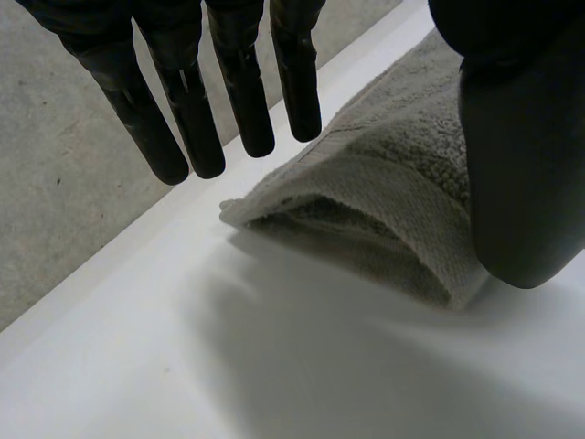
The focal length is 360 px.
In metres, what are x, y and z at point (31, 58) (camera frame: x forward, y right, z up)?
(0.433, -0.319, 0.199)

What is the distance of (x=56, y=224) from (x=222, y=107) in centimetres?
29.1

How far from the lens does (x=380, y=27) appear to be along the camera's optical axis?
65.4cm

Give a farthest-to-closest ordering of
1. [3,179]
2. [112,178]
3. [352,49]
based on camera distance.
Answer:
[352,49]
[112,178]
[3,179]

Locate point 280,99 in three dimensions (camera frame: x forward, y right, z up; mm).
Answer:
(624, -23, 215)

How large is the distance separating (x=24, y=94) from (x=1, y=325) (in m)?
0.283

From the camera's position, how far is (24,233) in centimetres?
44.4

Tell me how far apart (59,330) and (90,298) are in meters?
0.038

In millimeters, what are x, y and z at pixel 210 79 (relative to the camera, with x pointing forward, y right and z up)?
(557, -129, 224)

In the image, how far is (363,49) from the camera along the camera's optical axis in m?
0.581

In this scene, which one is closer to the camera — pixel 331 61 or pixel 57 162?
pixel 57 162

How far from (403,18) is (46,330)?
673 millimetres

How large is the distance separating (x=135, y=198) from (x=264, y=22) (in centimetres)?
35.9

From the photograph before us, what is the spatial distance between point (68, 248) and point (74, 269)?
0.097 ft

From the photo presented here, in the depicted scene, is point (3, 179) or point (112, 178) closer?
point (3, 179)

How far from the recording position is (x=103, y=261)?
1.423 feet

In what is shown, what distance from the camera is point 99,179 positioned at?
484 mm

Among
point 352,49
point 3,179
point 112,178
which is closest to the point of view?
point 3,179

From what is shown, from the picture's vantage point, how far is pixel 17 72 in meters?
0.427

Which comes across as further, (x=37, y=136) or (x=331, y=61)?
(x=331, y=61)

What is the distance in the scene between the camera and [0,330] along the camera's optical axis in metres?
0.436

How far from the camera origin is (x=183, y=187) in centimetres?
50.2

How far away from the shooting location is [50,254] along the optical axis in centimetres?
46.2
